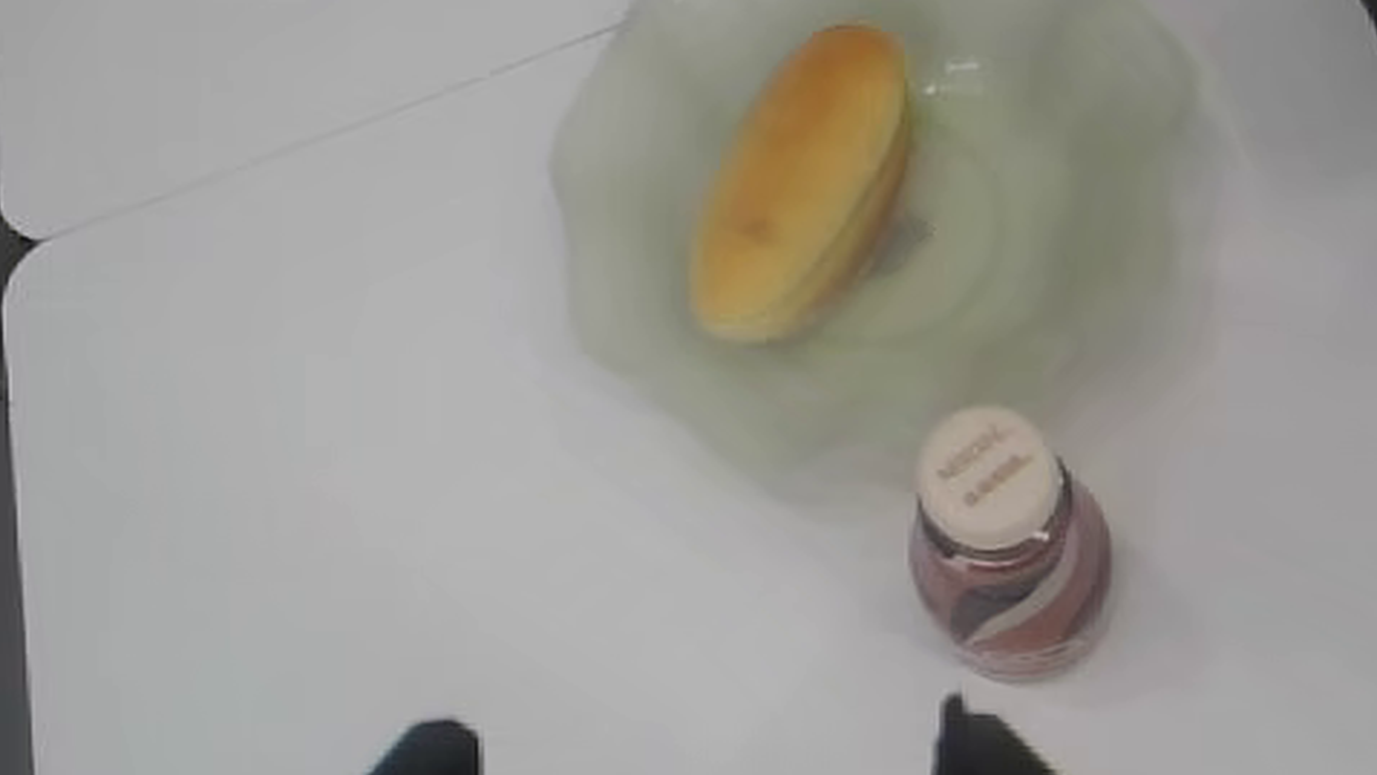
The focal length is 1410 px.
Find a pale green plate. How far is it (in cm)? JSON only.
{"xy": [1055, 87], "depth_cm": 50.1}
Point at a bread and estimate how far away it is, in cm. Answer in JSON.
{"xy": [805, 188], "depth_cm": 47.0}
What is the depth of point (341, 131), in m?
0.611
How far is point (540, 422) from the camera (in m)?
0.546
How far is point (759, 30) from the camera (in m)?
0.525
